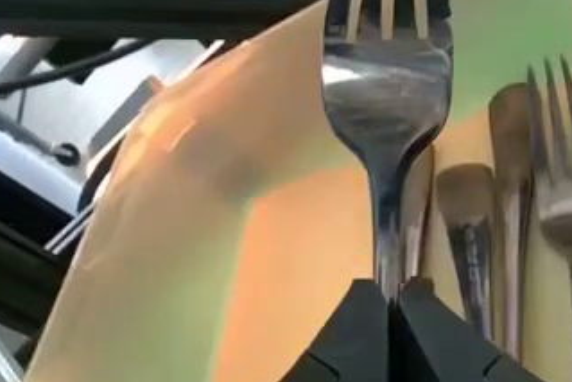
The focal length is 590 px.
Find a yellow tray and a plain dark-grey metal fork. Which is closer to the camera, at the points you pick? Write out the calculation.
Yellow tray: pixel (226, 250), depth ≈ 27.2 cm
Plain dark-grey metal fork: pixel (386, 67), depth ≈ 11.4 cm
Depths: 11.4 < 27.2
Closer: plain dark-grey metal fork
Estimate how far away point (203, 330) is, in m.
0.252
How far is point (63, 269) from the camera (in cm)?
30.6
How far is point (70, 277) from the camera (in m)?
0.226
